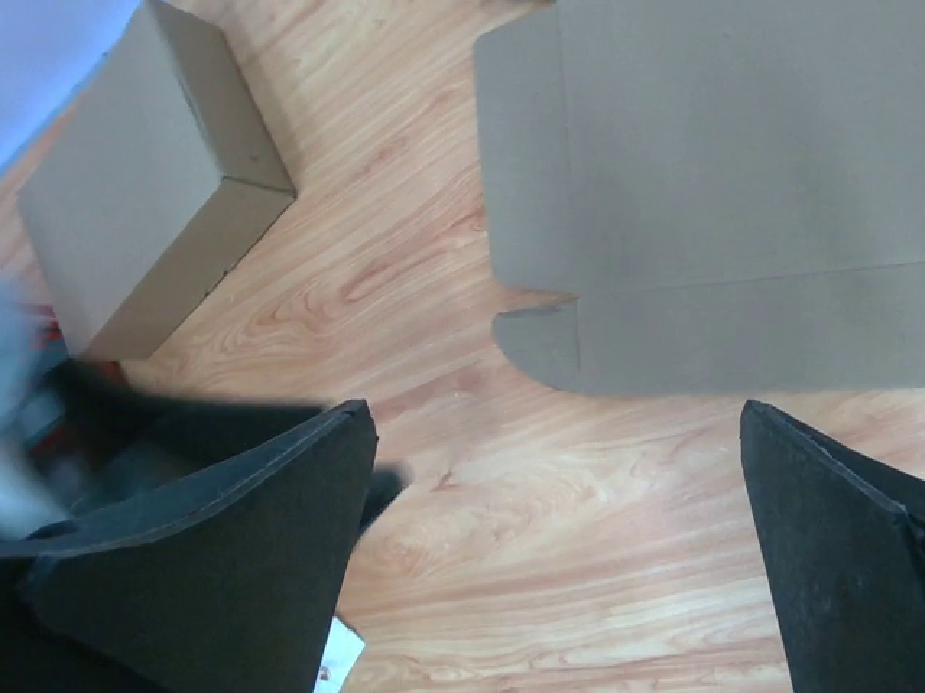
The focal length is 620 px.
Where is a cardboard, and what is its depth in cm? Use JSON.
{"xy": [155, 194], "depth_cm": 48.5}
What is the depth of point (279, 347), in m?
0.509
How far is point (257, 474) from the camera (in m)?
0.097
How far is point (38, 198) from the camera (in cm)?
56.9
